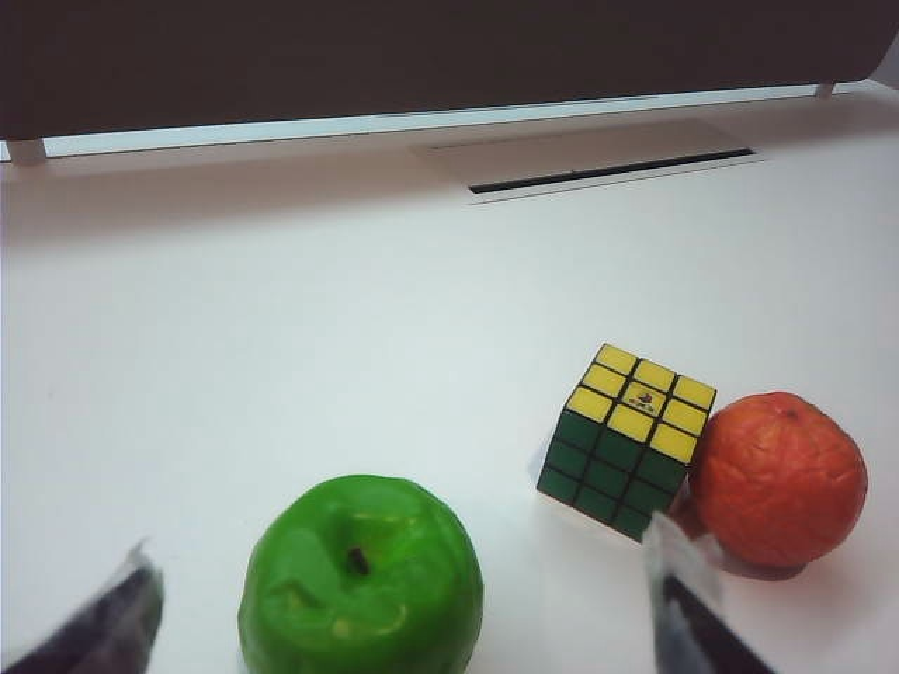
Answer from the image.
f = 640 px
range to the cube from gripper tips (cm) ... 19.8
the fruit @ column 778, row 478 depth value (cm) ... 25.7
the fruit @ column 778, row 478 offset left or right (cm; count right as positive) ... 13.5
